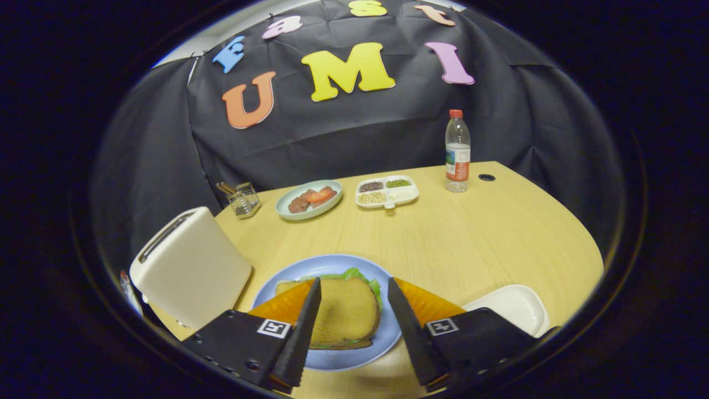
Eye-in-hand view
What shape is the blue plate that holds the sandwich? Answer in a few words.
Round, like a circle
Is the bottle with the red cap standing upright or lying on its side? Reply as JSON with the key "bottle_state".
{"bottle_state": "upright"}
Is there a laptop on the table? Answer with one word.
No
nearer the camera? the tabletop located at (443, 244) or the plastic bottle located at (457, 151)
the tabletop
